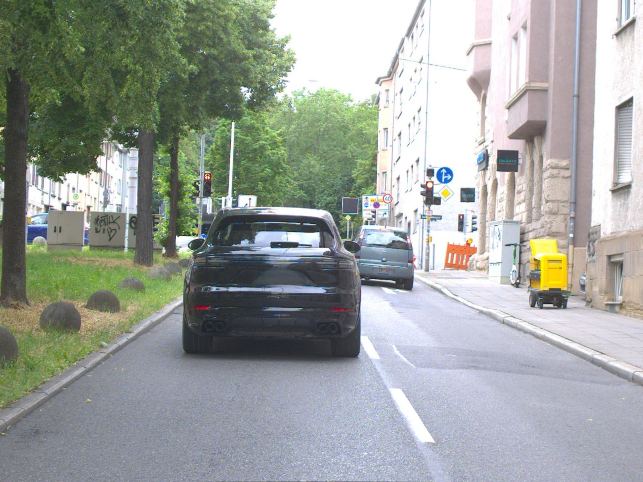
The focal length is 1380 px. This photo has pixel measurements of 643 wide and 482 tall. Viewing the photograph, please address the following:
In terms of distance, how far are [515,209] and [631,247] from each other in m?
15.9

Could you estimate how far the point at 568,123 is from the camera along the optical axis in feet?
114

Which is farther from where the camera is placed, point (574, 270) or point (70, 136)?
point (70, 136)

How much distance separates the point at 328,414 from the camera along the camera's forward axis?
11.0 m

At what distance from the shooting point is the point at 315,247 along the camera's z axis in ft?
47.7

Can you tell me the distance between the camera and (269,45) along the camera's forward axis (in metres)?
34.9

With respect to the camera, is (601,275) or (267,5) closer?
(601,275)

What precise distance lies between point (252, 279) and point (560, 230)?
69.9 feet

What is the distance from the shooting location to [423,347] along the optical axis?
17.7 metres

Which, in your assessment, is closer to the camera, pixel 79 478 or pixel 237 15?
pixel 79 478

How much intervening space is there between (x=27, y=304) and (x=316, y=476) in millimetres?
10527

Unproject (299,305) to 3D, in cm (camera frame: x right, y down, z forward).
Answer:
(-22, 66, 1428)

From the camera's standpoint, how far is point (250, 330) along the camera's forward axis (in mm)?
14399

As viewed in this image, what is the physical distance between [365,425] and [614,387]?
5774 mm

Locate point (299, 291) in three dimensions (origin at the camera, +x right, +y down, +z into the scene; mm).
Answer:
(-221, 515, 14307)

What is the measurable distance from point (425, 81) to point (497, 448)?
69127mm

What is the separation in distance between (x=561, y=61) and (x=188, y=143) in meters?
11.7

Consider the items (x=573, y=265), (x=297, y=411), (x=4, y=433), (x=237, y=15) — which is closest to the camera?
(x=4, y=433)

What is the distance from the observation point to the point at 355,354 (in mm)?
15017

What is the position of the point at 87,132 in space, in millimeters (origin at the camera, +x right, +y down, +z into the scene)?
(-5707, -2622, 33482)

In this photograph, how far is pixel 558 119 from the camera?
35.5 meters

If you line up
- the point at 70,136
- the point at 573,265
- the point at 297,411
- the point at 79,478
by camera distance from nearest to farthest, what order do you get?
the point at 79,478 → the point at 297,411 → the point at 573,265 → the point at 70,136

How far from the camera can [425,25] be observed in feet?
259
